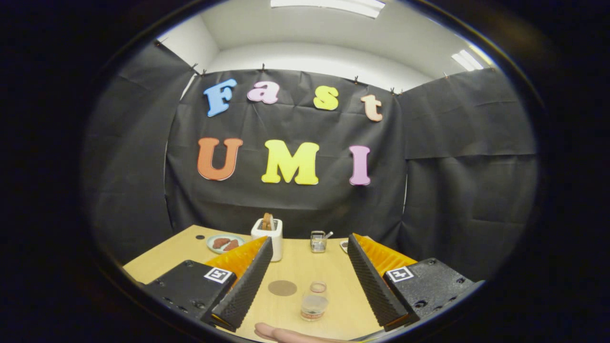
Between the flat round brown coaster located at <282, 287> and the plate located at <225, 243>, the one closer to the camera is the flat round brown coaster.
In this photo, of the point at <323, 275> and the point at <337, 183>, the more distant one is the point at <337, 183>.
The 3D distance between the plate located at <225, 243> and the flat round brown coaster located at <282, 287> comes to 0.40 m.
